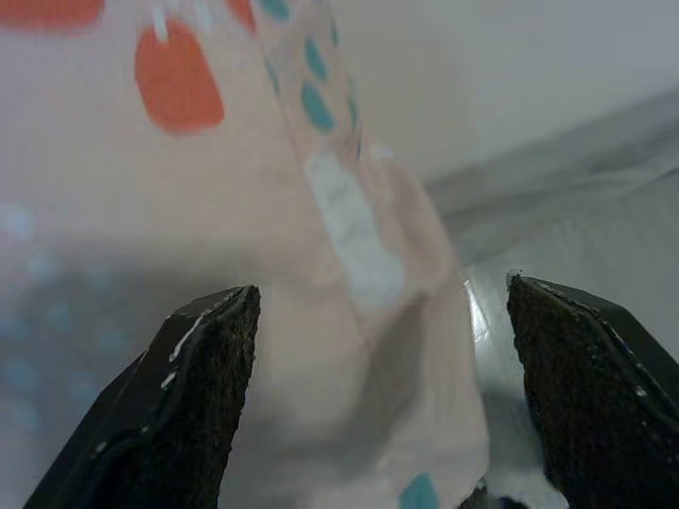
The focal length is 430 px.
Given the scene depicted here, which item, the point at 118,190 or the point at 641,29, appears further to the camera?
the point at 641,29

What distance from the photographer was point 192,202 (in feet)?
0.374

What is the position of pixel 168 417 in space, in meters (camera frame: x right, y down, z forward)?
(-0.026, 0.023, 0.063)

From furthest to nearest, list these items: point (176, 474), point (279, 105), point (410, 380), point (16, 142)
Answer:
point (410, 380), point (279, 105), point (16, 142), point (176, 474)

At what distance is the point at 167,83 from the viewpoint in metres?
0.113

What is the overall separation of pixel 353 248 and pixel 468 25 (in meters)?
0.193

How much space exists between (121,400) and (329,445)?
92 mm

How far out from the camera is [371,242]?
0.143 meters

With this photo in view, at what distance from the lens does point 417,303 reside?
15.2 cm

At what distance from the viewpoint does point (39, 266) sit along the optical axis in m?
0.099

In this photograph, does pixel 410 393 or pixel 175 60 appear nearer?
pixel 175 60

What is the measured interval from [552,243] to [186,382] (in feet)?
2.335

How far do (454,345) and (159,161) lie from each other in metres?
0.129

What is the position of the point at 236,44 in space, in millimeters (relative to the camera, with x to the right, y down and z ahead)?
(-31, -61, 123)

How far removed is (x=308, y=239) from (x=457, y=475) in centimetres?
13.9

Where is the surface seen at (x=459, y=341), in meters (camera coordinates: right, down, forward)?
(0.049, 0.035, 0.181)

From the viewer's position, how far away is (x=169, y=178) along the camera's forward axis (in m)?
0.112

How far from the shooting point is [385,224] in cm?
15.2

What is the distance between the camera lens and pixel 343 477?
0.154 meters

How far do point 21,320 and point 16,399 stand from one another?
0.020 metres

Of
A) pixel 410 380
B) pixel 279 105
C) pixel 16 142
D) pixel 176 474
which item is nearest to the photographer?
pixel 176 474

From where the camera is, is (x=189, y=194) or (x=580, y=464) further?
(x=189, y=194)

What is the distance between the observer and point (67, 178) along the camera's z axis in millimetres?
100
